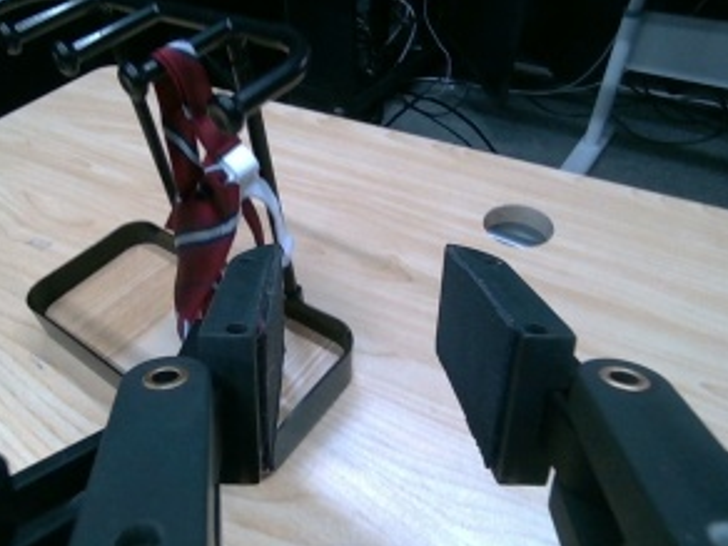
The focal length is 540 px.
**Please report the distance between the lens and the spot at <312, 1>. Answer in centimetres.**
155.7

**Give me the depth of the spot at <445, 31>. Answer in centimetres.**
187.6

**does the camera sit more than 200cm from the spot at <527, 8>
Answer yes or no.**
No.

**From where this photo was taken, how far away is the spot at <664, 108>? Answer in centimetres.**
183.6

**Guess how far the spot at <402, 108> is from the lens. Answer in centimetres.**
186.6

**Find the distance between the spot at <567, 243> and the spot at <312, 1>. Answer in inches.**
56.1

